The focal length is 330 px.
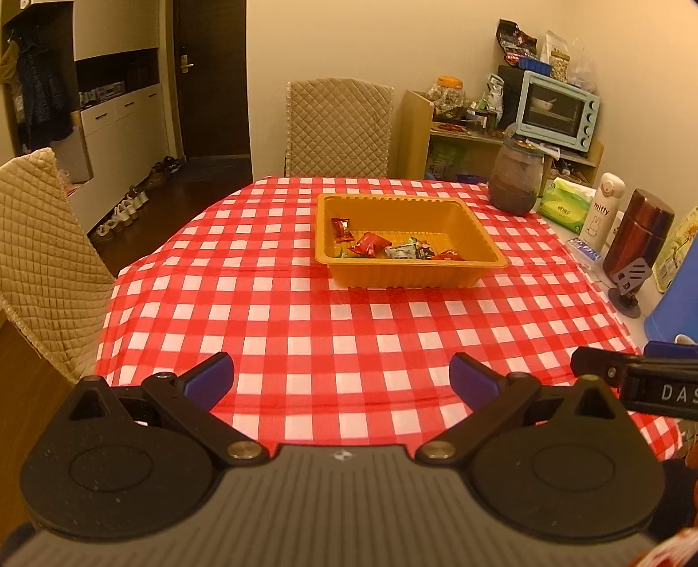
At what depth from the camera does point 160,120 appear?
2.480 meters

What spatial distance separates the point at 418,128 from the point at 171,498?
1.391 meters

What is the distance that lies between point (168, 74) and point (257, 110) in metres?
1.938

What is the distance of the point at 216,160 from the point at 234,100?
64.7 centimetres

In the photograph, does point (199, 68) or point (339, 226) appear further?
point (199, 68)

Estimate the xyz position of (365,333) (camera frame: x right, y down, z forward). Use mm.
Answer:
(21, 64, 422)

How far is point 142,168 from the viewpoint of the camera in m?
2.332

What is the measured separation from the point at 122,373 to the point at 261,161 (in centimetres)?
141.9

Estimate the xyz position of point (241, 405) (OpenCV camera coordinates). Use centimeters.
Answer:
(-11.6, 13.3, 32.8)

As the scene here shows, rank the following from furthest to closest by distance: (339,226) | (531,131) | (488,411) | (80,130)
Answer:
(80,130) > (531,131) > (339,226) > (488,411)

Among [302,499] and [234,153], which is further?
[234,153]

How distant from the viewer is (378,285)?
0.482 metres

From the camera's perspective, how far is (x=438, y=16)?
43.77 inches

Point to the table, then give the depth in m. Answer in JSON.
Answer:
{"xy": [350, 330], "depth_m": 0.425}

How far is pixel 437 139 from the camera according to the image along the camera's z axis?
58.65 inches

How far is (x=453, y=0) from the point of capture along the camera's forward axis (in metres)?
1.053

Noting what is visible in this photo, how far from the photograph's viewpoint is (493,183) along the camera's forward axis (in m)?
0.718

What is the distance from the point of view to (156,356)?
0.363 m
